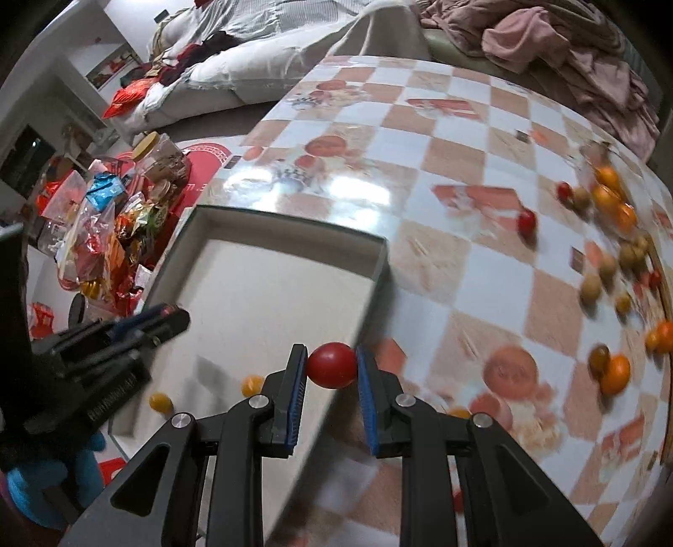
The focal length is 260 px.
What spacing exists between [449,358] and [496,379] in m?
0.044

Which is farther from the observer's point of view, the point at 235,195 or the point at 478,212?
the point at 235,195

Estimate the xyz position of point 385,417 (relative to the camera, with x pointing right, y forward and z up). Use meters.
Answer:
(0.016, 0.069, -0.039)

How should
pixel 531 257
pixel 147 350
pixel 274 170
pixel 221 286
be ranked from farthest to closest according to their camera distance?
pixel 274 170, pixel 221 286, pixel 531 257, pixel 147 350

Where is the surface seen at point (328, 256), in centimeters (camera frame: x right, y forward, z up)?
(-0.2, 22.2, 2.7)

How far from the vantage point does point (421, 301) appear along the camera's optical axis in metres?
0.193

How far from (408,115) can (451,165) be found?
106 mm

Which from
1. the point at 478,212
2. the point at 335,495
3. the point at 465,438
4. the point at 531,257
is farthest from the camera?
the point at 478,212

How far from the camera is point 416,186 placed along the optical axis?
0.751 ft

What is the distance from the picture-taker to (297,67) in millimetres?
794

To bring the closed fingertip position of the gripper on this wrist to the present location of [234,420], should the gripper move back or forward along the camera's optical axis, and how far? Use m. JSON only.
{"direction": "back", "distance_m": 0.064}

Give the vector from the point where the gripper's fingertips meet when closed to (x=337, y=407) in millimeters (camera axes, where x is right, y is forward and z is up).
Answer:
(4, 52, -54)

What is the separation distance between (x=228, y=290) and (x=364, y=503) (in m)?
0.223

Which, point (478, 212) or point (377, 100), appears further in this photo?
point (377, 100)

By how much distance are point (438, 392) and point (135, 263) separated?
2.158 ft

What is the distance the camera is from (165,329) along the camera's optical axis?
5.86 inches

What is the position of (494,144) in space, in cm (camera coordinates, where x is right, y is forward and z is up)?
(19.4, 22.6, 16.9)

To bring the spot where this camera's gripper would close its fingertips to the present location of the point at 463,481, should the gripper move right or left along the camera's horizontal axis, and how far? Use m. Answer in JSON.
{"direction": "right", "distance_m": 0.038}

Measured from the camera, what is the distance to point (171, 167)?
60.0 centimetres

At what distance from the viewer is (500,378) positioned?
156 millimetres

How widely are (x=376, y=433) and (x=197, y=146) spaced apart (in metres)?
0.977

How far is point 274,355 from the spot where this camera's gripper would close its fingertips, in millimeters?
87

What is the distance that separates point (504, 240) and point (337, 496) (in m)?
0.256

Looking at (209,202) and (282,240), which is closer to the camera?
(282,240)

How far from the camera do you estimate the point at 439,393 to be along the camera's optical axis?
166 mm

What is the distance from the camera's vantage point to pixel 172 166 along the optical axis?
1.978 feet

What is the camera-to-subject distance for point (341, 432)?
0.173 metres
